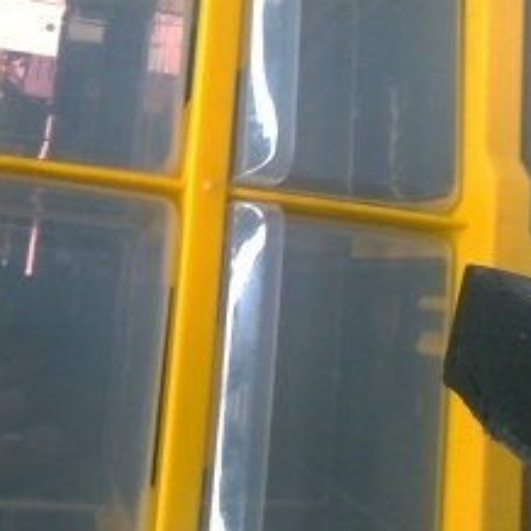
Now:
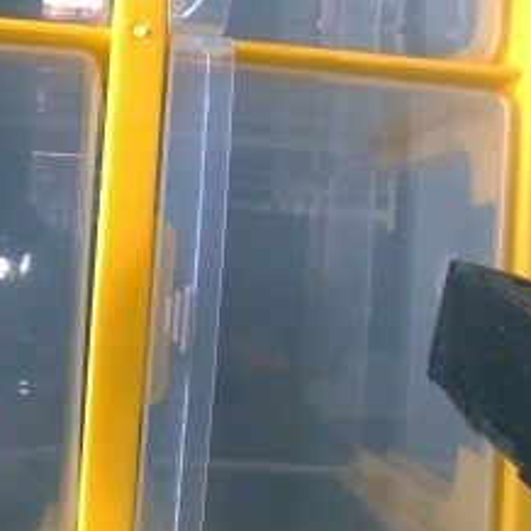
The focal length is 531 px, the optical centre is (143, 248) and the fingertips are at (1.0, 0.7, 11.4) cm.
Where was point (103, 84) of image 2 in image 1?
out of view
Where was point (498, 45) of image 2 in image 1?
[174, 161]
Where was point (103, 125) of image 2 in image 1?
out of view
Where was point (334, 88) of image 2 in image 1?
[29, 188]
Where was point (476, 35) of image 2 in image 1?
[170, 153]
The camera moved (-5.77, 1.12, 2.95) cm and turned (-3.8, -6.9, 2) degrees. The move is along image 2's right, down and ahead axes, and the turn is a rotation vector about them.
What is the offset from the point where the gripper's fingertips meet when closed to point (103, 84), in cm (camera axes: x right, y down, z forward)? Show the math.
Same point in image 1: out of view, so can't triangulate
Estimated depth: about 12.1 cm
Right of the camera = (x - centre x) * depth / focal length = (103 - 143) * 12.1 / 531 = -0.9 cm
Down from the camera = (y - centre y) * depth / focal length = (84 - 248) * 12.1 / 531 = -3.7 cm
From the fingertips = (right, down, depth) - fingertips = (-0.9, -3.7, 12.1) - (1.0, 0.7, 11.4) = (-1.9, -4.4, 0.7) cm
Is that point where the fingertips would close? no
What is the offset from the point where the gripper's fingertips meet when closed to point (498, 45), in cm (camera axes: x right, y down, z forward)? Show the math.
Same point in image 1: (174, 161)
Lens distortion: small
With the camera's turn undone = (174, 161) rotated by (3.8, 6.9, -2) degrees = (236, 121)
Disparity in x = 236 - 498 = -262 px
Pixels from centre = 236 - 143 = 93 px
Depth = (focal length * move right - pixels from centre * move ahead) / disparity = (531 * (-5.77) - 93 * 2.95) / (-262) = (-3063.87 - 274.35) / (-262) = -3338.22 / (-262) = 12.7 cm
Right of the camera = (x - centre x) * depth / focal length = (498 - 143) * 12.7 / 531 = 8.5 cm
Down from the camera = (y - centre y) * depth / focal length = (45 - 248) * 12.7 / 531 = -4.9 cm
From the fingertips = (right, down, depth) - fingertips = (8.5, -4.9, 12.7) - (1.0, 0.7, 11.4) = (7.5, -5.6, 1.3) cm
Is that point where the fingertips would close? no
